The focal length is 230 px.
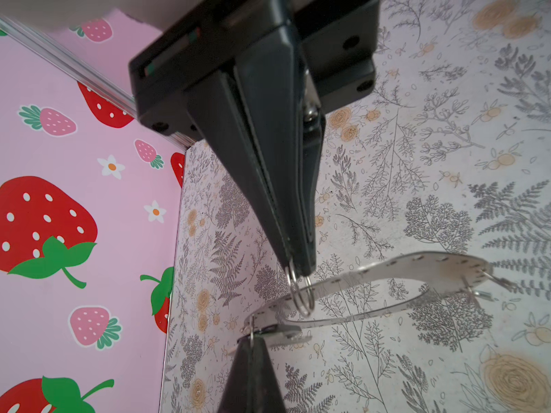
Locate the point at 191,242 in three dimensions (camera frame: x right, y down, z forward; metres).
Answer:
(-0.207, 0.085, 0.546)

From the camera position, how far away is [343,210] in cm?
34.8

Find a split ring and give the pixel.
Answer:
[303, 295]

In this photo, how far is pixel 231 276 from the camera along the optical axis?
430 millimetres

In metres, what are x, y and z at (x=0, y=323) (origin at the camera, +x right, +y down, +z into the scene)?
(-0.431, 0.171, 0.311)

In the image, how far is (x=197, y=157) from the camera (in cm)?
68.4

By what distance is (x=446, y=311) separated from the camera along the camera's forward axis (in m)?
0.245

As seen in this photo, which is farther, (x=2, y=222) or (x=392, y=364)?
(x=2, y=222)

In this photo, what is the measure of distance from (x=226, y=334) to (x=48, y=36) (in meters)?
0.735

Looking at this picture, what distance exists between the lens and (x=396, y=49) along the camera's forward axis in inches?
15.63

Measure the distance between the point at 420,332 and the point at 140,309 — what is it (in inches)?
20.49

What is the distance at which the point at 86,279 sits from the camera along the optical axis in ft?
1.390

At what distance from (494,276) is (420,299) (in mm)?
64

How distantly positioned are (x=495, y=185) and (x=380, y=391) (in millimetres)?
233

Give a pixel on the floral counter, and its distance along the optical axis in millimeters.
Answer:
(434, 375), 232 millimeters

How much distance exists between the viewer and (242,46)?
0.077 meters

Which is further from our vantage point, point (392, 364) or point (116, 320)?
point (116, 320)

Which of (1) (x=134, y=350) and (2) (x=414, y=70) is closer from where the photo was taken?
(2) (x=414, y=70)

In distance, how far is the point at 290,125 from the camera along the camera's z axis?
0.080 meters
